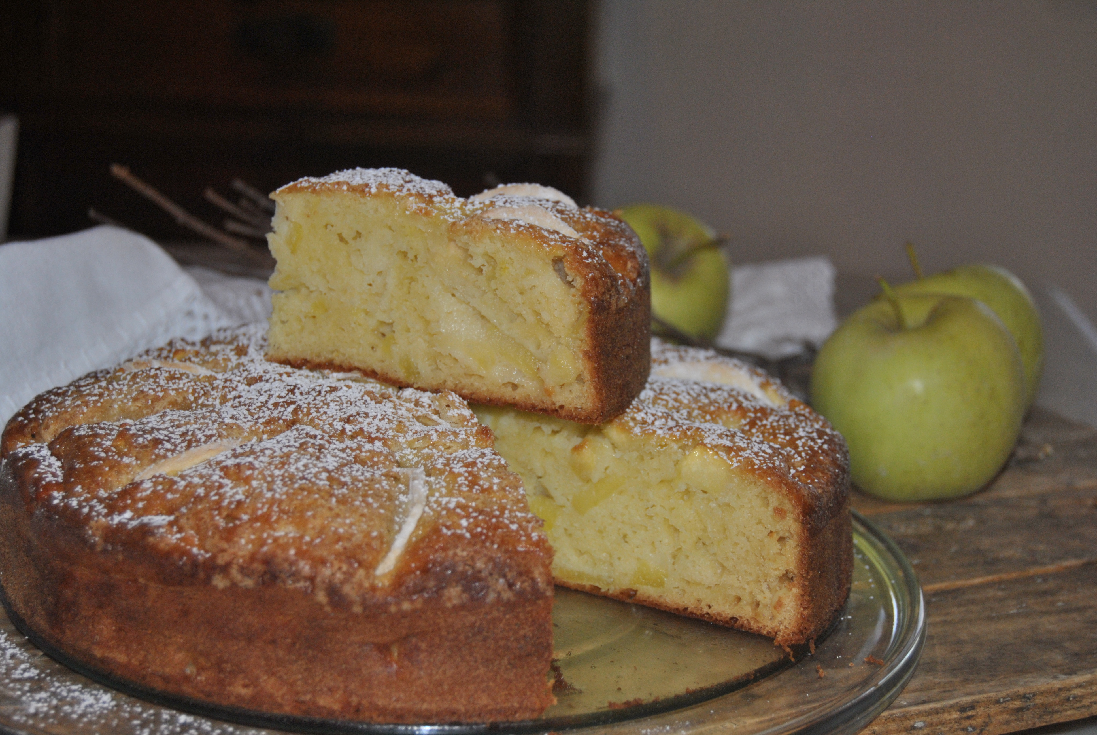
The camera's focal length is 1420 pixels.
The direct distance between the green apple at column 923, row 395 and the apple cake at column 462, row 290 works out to 0.166 metres.
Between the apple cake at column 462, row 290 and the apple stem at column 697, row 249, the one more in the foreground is the apple cake.
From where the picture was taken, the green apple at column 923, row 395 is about 0.479 metres away.
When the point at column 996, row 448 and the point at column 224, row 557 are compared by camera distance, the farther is the point at column 996, row 448.
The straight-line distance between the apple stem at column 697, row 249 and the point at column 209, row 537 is 0.314 metres.
